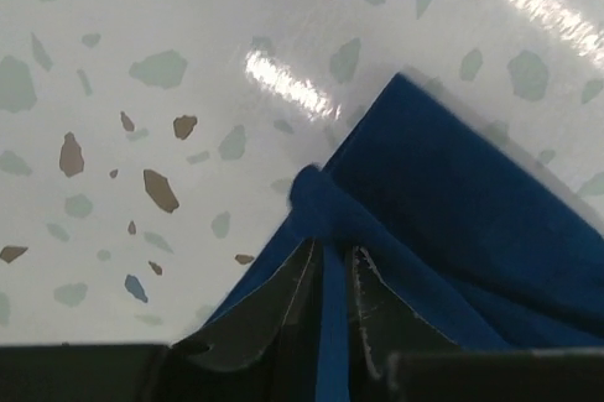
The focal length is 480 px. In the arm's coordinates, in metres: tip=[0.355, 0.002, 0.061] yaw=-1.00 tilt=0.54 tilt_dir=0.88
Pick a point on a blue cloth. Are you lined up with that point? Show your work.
Blue cloth: at (484, 252)
Where the gripper would land: (356, 201)
Error right in the image ≈ 0.051 m
Error up in the image ≈ -0.019 m
Image right, in the arm's axes = (cos(yaw), sin(yaw)) = (cos(-1.00), sin(-1.00)) = (0.540, -0.841)
Image up, in the arm's axes = (-sin(yaw), cos(yaw)) = (0.841, 0.540)
Move = error right · image right + error up · image up = 0.051 · (0.540, -0.841) + (-0.019) · (0.841, 0.540) = (0.012, -0.053) m
New position = tip + move = (0.355, 0.002) + (0.012, -0.053) = (0.367, -0.051) m
Distance to move = √(0.012² + (-0.053)²) = 0.054 m
Lined up (within 0.02 m)? 0.054 ≥ 0.02, so no
